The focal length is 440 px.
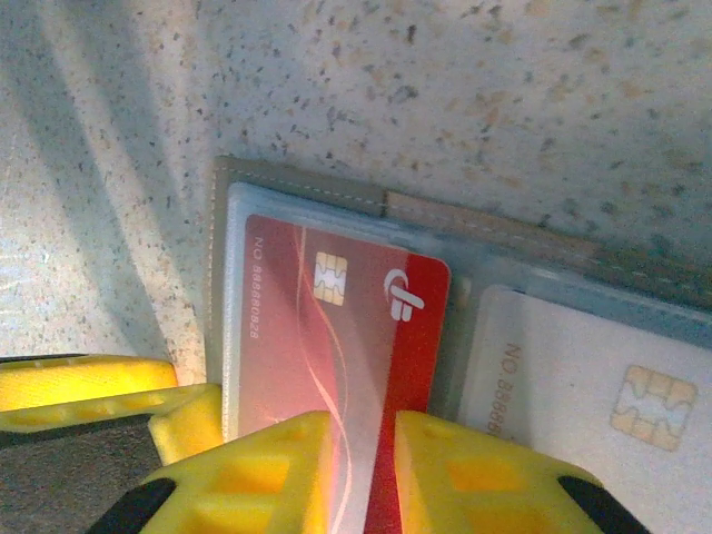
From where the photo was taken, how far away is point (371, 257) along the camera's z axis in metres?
0.091

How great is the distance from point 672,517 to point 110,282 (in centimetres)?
20.3

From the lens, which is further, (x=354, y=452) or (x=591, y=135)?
(x=354, y=452)

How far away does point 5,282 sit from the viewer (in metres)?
0.286

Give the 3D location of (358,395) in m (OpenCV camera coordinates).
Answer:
(0.000, 0.028, 0.098)

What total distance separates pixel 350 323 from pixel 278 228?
0.029 metres

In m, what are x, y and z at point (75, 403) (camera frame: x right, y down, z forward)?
(-0.073, 0.034, 0.112)

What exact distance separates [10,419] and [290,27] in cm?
11.6

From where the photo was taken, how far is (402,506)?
0.087 m

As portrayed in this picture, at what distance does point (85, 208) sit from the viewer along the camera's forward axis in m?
0.197

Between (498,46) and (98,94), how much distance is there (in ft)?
0.541

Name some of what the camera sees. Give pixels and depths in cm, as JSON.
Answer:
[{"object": "card holder", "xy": [300, 184], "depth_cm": 11.5}, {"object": "red card", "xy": [323, 334], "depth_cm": 10.1}, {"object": "white card", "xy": [556, 378], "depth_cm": 7.8}]

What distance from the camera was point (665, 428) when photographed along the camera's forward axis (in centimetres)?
7.0

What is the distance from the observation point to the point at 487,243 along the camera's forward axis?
8.7 cm

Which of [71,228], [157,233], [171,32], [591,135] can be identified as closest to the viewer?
[591,135]

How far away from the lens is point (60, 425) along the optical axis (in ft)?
0.326

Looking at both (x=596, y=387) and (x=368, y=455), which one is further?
(x=368, y=455)

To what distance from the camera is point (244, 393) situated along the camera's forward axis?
0.122m
